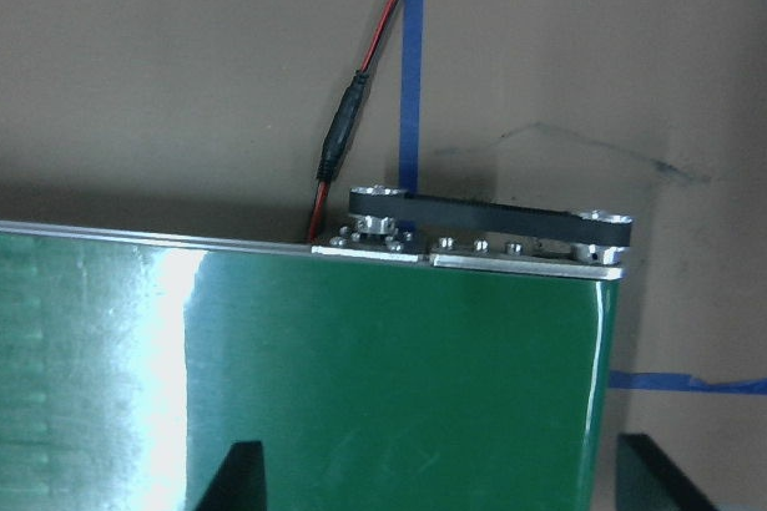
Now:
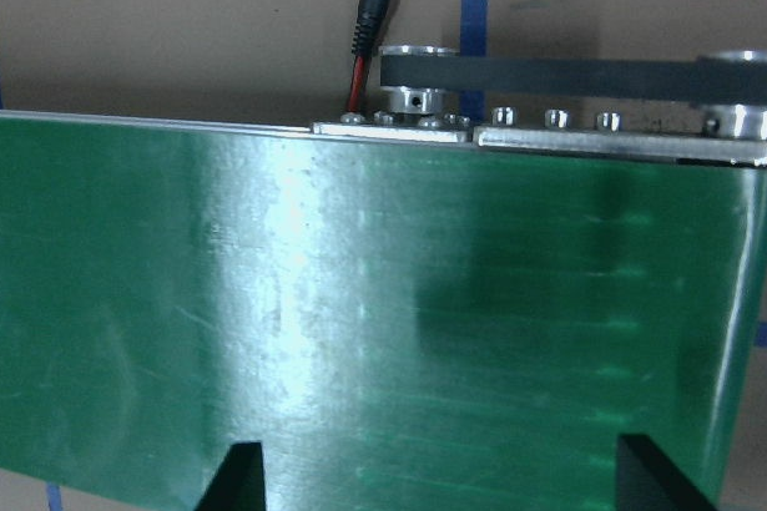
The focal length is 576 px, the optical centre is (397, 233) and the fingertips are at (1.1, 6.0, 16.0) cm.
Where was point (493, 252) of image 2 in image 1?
[442, 340]
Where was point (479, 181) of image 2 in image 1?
[433, 290]
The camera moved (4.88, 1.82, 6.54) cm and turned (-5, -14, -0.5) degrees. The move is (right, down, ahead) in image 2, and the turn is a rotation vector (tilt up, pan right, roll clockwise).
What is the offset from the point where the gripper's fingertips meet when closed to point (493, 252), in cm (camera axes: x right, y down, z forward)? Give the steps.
Match in image 1: (442, 340)
Lens distortion: small
With the camera's turn undone = (442, 340) rotated by (5, 14, 0.5) degrees = (587, 294)
Parallax in x = 587 - 493 = 94 px
Pixels from centre = 587 - 397 = 190 px
Depth = (focal length * move right - pixels from centre * move ahead) / parallax = (576 * 4.88 - 190 * 6.54) / 94 = (2810.88 - 1242.6) / 94 = 1568.28 / 94 = 16.7 cm
Right of the camera = (x - centre x) * depth / focal length = (493 - 397) * 16.7 / 576 = 2.8 cm
Down from the camera = (y - centre y) * depth / focal length = (252 - 233) * 16.7 / 576 = 0.6 cm
From the fingertips = (right, down, depth) - fingertips = (2.8, 0.6, 16.7) - (1.1, 6.0, 16.0) = (1.7, -5.4, 0.7) cm
Between the fingers? no
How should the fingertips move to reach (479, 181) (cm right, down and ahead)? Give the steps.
Match in image 1: (433, 290)
Lens distortion: small
With the camera's turn undone = (433, 290) rotated by (5, 14, 0.5) degrees = (579, 242)
Parallax in x = 579 - 479 = 100 px
Pixels from centre = 579 - 397 = 182 px
Depth = (focal length * move right - pixels from centre * move ahead) / parallax = (576 * 4.88 - 182 * 6.54) / 100 = (2810.88 - 1190.28) / 100 = 1620.6 / 100 = 16.2 cm
Right of the camera = (x - centre x) * depth / focal length = (479 - 397) * 16.2 / 576 = 2.3 cm
Down from the camera = (y - centre y) * depth / focal length = (181 - 233) * 16.2 / 576 = -1.5 cm
From the fingertips = (right, down, depth) - fingertips = (2.3, -1.5, 16.2) - (1.1, 6.0, 16.0) = (1.2, -7.5, 0.2) cm
Between the fingers? no
